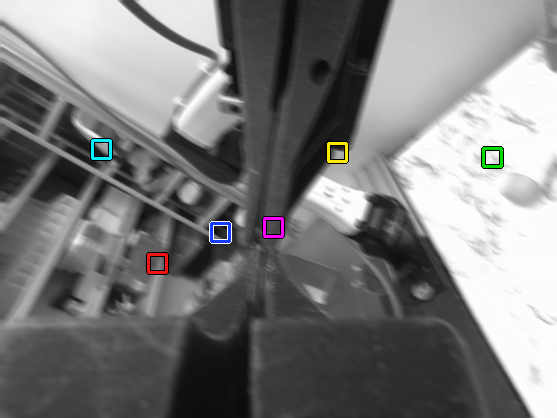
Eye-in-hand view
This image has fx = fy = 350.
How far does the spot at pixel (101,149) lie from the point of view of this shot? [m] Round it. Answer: The spot at pixel (101,149) lies at roughly 2.3 m from the camera.
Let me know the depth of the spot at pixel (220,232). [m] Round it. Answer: From the viewpoint of this photo, the spot at pixel (220,232) is 3.0 m away.
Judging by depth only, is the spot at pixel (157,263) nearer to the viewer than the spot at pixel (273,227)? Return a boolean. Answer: False
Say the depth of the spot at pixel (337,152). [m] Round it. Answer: The range from the camera to the spot at pixel (337,152) is 0.8 m.
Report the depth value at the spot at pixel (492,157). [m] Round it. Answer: The range from the camera to the spot at pixel (492,157) is 0.6 m.
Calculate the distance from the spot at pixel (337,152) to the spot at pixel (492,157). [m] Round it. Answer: A straight line from the spot at pixel (337,152) to the spot at pixel (492,157) would be 0.3 m long.
